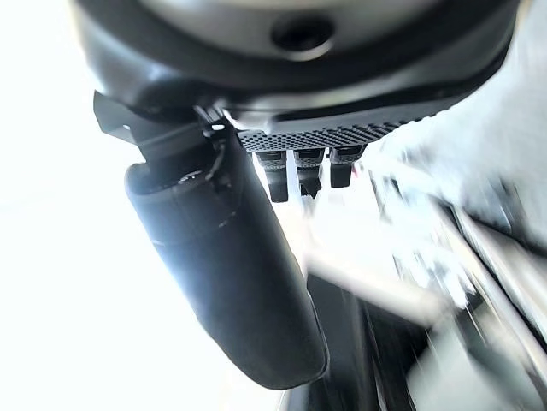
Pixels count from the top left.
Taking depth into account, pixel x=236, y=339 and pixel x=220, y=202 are 0.05 m apart.
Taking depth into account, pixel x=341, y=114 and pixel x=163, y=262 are 0.06 m apart.
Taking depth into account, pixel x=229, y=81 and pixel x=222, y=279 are 0.05 m apart.
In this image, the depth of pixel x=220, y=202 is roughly 0.06 m.
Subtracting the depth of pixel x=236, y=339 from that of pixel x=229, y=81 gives -0.03 m.
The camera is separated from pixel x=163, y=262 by 0.07 m.
